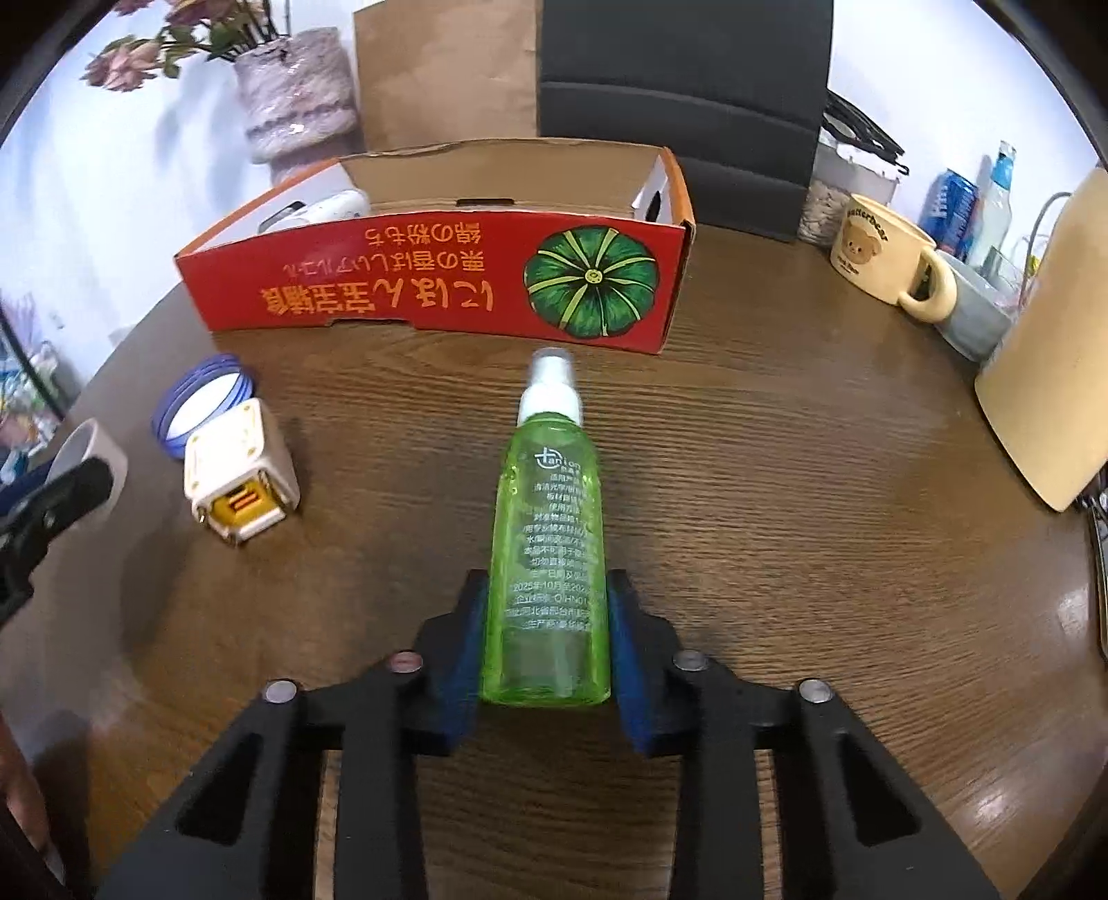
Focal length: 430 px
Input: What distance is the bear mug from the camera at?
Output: 240 millimeters.
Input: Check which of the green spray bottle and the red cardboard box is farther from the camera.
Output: The red cardboard box.
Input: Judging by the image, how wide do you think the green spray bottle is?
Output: 30 millimeters.
